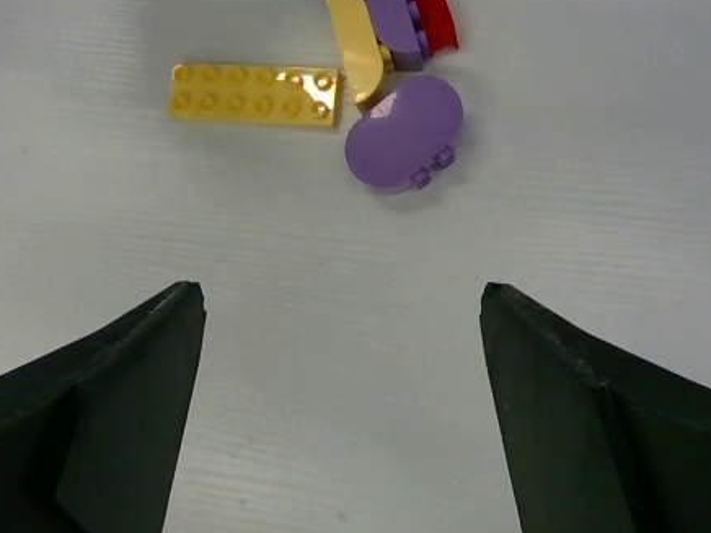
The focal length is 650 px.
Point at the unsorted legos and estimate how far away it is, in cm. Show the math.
Position in the image: (344, 64)
Edge pixels: (338, 50), (375, 39)
Size in pixels = sqrt((375 - 338)**2 + (50 - 39)**2) = 39 px
Physical size ~ 1.9 cm
Distance from the camera = focal length * physical size / size in pixels = 650 * 1.9 / 39 = 31.7 cm
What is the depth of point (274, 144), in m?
0.352
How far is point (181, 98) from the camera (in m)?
0.355
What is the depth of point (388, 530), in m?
0.321
